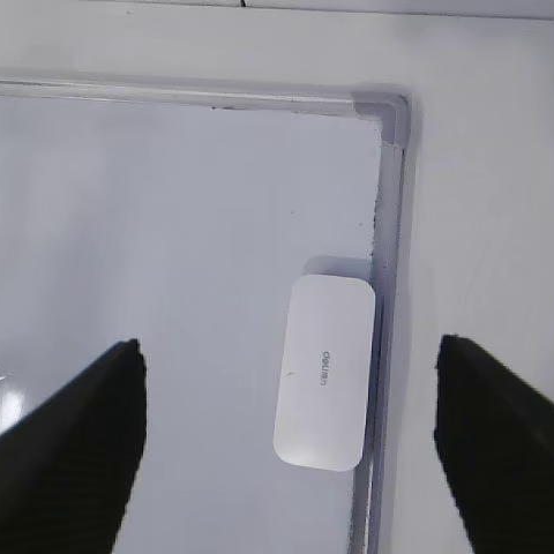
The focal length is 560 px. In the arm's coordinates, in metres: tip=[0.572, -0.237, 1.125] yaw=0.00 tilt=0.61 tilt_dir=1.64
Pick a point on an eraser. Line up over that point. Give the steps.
Eraser: pixel (324, 372)
Going straight down, the gripper lands at: (302, 365)
Error right in the image ≈ 0.016 m
Error up in the image ≈ -0.004 m
Image right, in the arm's axes = (cos(yaw), sin(yaw)) = (cos(0.00), sin(0.00)) = (1.000, 0.000)
Image up, in the arm's axes = (-sin(yaw), cos(yaw)) = (0.000, 1.000)
Move = error right × image right + error up × image up = 0.016 × (1.000, 0.000) + (-0.004) × (0.000, 1.000) = (0.016, -0.004) m
New position = tip + move = (0.572, -0.237) + (0.016, -0.004) = (0.588, -0.241) m
Distance to move = √(0.016² + (-0.004)²) = 0.016 m
Already lined up (within 0.02 m)? 0.016 < 0.02, so yes
